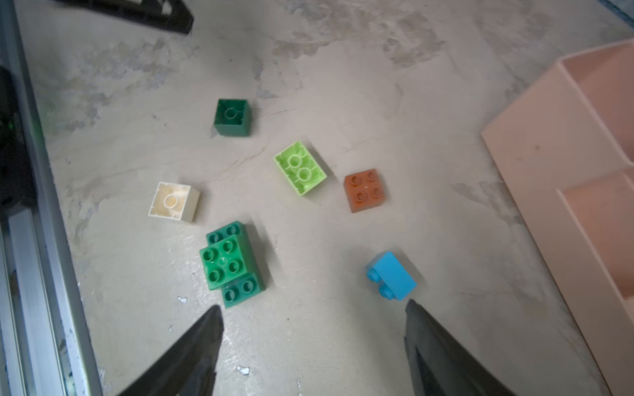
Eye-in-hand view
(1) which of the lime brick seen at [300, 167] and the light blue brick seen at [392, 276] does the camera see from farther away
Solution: lime brick
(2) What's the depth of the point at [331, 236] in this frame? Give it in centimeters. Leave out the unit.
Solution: 22.5
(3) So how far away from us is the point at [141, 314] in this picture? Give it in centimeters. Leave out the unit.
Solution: 20.6
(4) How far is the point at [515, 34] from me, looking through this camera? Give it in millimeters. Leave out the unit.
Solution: 299
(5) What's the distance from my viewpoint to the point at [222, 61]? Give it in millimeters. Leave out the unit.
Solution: 289
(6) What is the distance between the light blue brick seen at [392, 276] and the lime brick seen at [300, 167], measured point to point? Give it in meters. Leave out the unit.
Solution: 0.123
